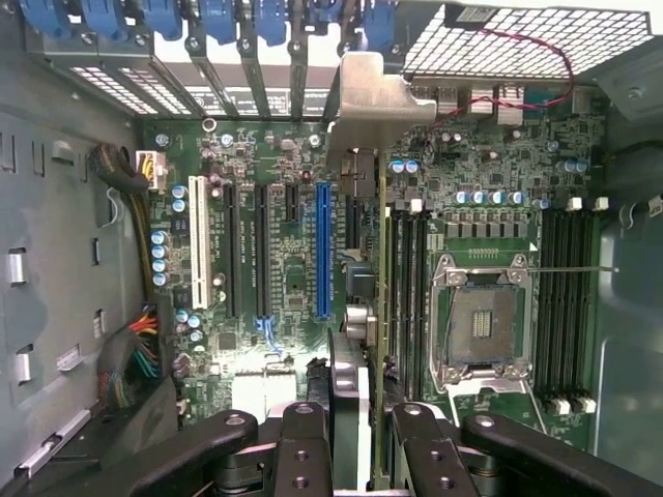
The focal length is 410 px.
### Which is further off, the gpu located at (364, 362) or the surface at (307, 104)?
surface at (307, 104)

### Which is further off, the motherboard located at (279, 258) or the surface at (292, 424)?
motherboard located at (279, 258)

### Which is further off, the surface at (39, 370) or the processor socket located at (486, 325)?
processor socket located at (486, 325)

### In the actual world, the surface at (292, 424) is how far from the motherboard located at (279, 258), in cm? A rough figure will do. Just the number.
19

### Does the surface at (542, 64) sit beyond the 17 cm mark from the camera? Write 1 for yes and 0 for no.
1

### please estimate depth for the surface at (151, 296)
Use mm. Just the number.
270

